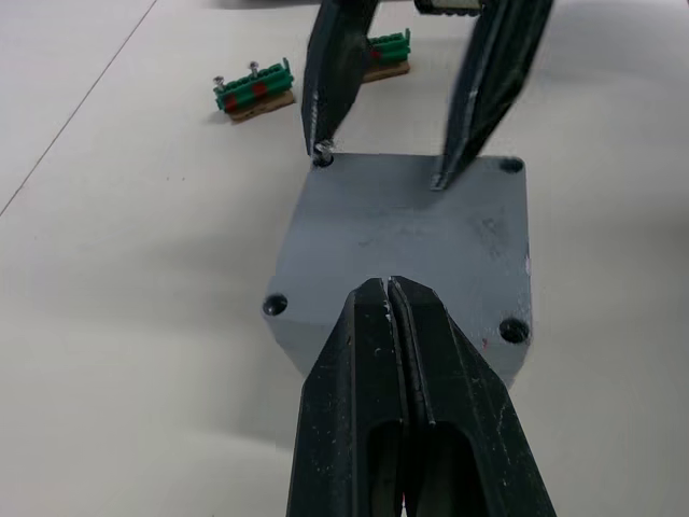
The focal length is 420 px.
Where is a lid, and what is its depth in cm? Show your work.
Position in the image: (408, 227)
Edge pixels: (276, 266), (530, 272)
Size in pixels = √((530 - 276)² + (272 - 266)²) = 254 px
Actual size ≈ 7.1 cm
Distance = focal length × actual size / size in pixels = 420 × 7.1 / 254 = 11.7 cm
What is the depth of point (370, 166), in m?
0.142
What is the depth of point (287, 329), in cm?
11.9
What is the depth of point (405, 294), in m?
0.079
